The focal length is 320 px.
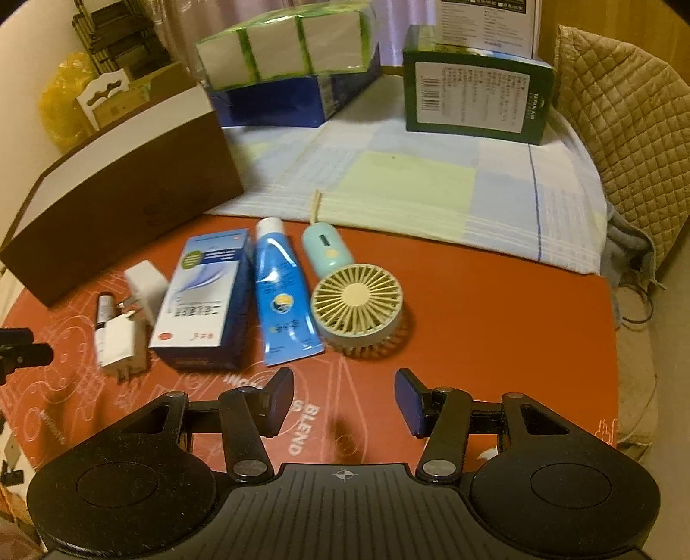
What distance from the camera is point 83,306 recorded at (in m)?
0.30

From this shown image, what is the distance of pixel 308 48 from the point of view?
336 mm

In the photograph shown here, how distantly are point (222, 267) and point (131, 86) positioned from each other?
1.63 m

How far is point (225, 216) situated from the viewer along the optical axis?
35.5 centimetres

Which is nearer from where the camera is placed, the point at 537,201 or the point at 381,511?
the point at 381,511

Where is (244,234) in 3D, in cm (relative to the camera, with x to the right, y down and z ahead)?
(-8.8, -5.5, 27.0)

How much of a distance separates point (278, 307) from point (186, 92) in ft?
1.45

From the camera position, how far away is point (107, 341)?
0.772 feet

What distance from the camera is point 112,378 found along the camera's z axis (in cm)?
24.2

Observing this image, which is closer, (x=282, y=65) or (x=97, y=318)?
(x=97, y=318)

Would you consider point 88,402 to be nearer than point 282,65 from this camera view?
Yes

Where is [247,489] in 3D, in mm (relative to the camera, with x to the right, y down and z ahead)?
(-18, 36, 51)

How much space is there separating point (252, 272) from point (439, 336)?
0.551 feet

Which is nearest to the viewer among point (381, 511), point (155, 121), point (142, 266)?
point (381, 511)

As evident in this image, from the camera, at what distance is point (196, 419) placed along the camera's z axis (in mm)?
84

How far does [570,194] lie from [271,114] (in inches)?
17.83

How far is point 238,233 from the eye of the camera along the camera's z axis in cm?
27.1

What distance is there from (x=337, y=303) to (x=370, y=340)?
34 millimetres

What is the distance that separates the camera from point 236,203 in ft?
1.17

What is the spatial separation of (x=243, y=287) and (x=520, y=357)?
22.5 cm

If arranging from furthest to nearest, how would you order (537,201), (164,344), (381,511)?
1. (537,201)
2. (164,344)
3. (381,511)

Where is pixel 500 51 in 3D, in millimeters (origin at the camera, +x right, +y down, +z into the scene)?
(204, -324, 291)

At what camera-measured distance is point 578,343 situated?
0.21 m
